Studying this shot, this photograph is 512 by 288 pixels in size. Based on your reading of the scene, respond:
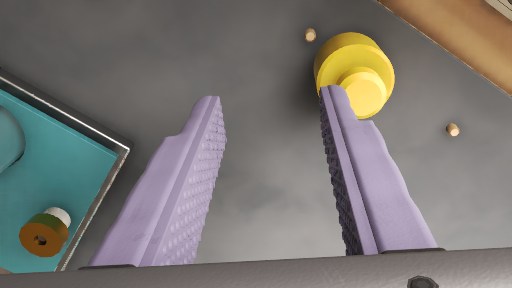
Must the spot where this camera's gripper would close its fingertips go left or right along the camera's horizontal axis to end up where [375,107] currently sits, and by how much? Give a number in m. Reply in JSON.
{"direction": "right", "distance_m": 0.055}

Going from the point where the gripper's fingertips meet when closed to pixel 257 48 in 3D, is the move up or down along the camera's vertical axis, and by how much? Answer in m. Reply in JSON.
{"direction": "up", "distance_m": 0.047}

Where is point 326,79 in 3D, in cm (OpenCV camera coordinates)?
(4.0, -3.7, 24.8)

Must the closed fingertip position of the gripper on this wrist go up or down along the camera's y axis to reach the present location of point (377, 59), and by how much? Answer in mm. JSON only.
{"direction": "up", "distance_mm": 33}

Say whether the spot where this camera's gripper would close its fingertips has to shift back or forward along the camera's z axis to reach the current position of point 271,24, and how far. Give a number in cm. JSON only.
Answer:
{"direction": "forward", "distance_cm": 6.5}

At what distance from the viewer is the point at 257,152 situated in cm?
31.2

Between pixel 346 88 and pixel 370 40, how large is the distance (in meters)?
0.053

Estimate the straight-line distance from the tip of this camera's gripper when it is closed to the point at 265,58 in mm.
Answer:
85

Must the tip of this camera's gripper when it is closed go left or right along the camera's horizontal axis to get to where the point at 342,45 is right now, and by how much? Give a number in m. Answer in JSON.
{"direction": "right", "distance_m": 0.041}

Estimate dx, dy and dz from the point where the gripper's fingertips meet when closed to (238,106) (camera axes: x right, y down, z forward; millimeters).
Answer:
(-19, -12, 90)

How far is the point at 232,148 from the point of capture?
1.023 feet

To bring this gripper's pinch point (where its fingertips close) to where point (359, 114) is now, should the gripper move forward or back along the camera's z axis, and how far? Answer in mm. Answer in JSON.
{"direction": "forward", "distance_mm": 23}

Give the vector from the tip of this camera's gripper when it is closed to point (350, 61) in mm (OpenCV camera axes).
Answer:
(45, -32, 35)

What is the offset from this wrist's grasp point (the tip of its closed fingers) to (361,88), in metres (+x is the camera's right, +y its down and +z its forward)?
(0.047, -0.015, 0.017)

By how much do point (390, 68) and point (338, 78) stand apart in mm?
32

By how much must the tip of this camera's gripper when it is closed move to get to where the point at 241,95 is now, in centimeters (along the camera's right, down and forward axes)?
(-1.7, -1.9, 8.6)

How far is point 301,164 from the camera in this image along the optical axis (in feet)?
1.030

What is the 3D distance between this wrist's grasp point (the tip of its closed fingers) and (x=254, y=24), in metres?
0.090

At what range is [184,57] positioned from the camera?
0.285 m

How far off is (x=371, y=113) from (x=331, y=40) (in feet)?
0.200
